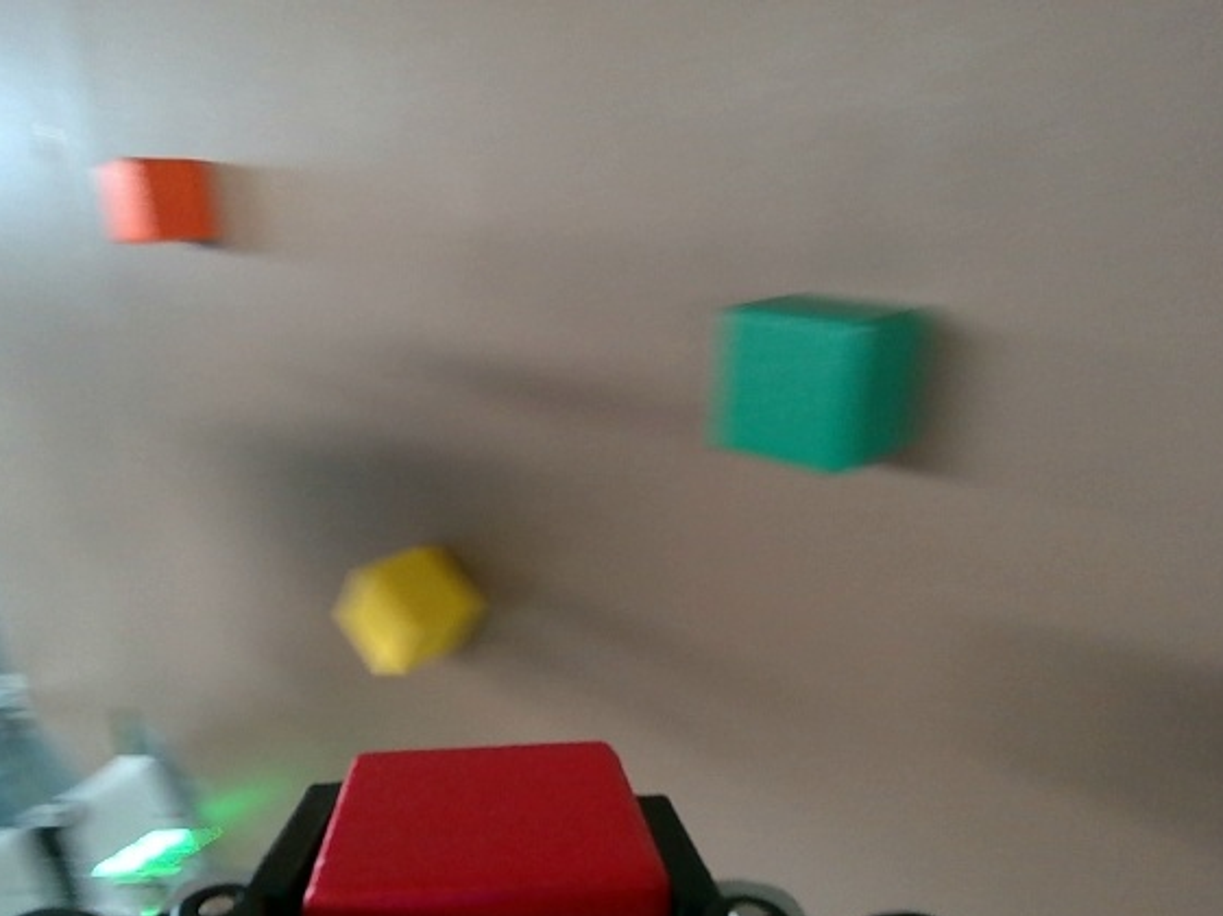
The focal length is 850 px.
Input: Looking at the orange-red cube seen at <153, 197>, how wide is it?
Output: 0.050 metres
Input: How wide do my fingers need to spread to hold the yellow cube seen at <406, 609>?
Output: 0.077 metres
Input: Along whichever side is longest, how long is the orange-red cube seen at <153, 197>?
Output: 0.076 metres
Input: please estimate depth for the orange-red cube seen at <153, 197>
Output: 0.544 metres
